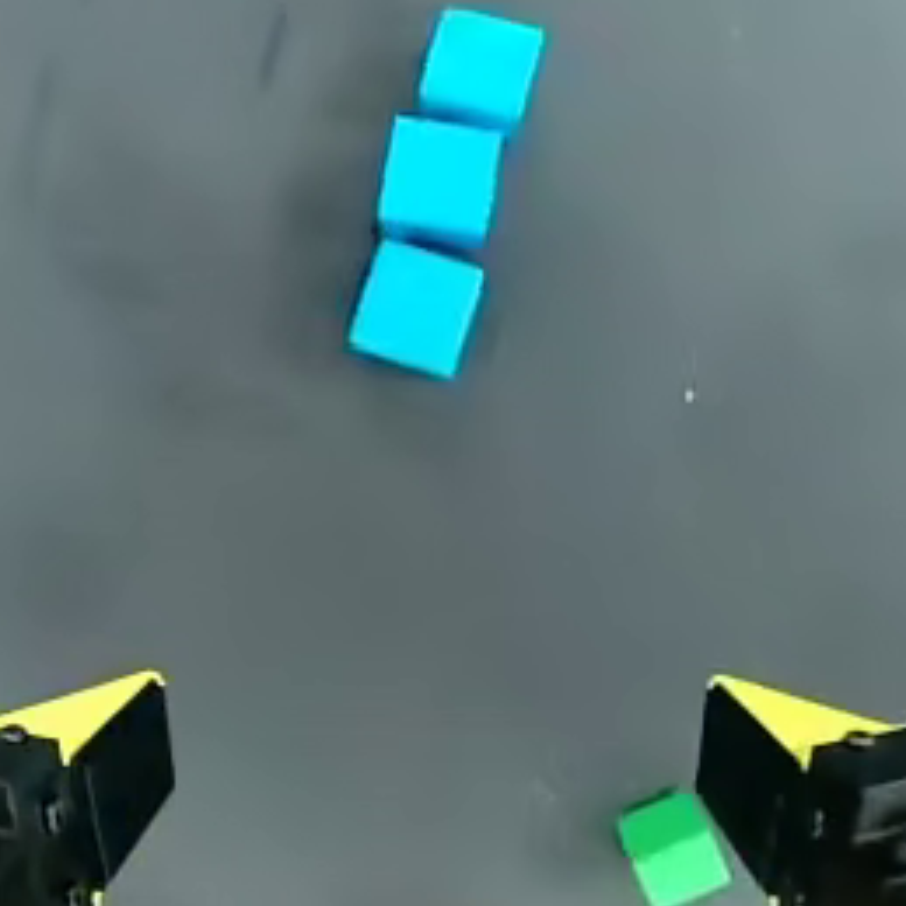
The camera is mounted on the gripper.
Of the green cube located at x=666, y=837 and the small blue cube located at x=418, y=299, how many sit further left in the photo than the small blue cube located at x=418, y=299: none or one? Answer: none
Along the image's horizontal, which way should someone push the green cube located at x=666, y=837 to move it toward the small blue cube located at x=418, y=299, right or left? Answer: left
Trimming the picture strip by strip from its bottom, does the green cube located at x=666, y=837 survive longer than the small blue cube located at x=418, y=299? Answer: no
